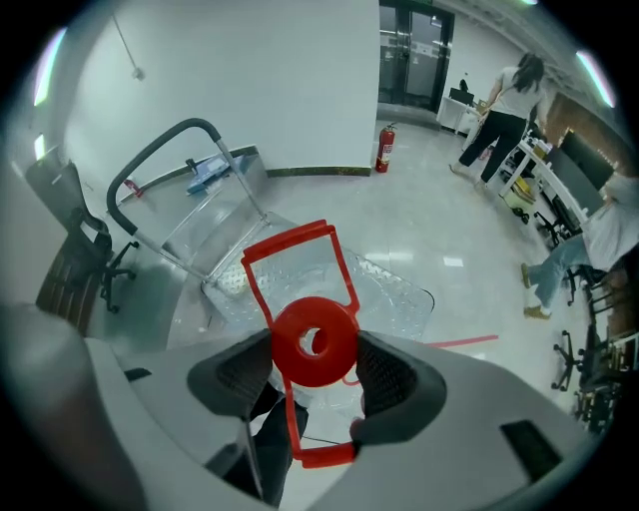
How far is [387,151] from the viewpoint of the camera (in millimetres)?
1135

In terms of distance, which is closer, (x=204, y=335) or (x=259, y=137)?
(x=204, y=335)

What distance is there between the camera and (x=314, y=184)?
1321mm

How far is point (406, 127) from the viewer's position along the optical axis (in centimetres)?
205.2

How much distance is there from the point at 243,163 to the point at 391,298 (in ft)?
4.85

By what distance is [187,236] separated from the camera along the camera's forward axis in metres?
0.52

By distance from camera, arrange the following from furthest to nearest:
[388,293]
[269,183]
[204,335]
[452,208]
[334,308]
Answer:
[269,183] → [452,208] → [204,335] → [388,293] → [334,308]

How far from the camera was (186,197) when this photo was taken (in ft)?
3.51

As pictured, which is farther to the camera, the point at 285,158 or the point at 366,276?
the point at 285,158

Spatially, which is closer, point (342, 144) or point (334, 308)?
point (334, 308)

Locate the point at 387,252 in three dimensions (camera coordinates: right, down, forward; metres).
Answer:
(0.437, -0.039, 0.918)

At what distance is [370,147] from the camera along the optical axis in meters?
1.07

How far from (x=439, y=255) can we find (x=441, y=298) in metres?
0.31

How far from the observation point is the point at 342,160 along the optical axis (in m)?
1.22

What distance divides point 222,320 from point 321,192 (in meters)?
1.23

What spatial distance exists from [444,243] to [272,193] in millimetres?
1499

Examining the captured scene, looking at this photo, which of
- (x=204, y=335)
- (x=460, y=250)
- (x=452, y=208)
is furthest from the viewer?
(x=452, y=208)

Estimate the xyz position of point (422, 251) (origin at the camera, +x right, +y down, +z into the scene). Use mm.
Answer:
(688, -47, 894)

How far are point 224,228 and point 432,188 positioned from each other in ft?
5.91

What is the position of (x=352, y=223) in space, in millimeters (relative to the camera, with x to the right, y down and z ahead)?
(240, -251, 1055)

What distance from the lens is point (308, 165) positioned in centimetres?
129.7

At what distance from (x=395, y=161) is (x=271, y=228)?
1.57 metres

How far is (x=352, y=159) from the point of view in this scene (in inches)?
47.14
